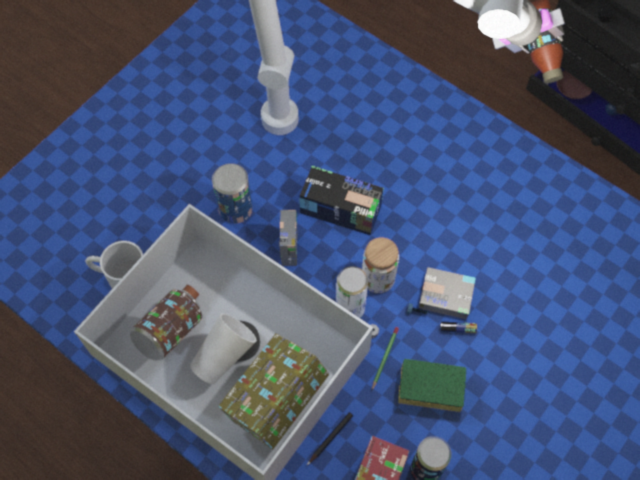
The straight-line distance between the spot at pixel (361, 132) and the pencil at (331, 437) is 2 ft.
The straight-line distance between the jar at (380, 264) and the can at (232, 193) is 1 ft.
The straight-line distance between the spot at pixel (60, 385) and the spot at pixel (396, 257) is 4 ft.
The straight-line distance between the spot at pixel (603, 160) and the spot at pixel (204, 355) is 5 ft.
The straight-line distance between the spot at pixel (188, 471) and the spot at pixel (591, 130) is 5 ft.
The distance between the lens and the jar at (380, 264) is 5 ft.
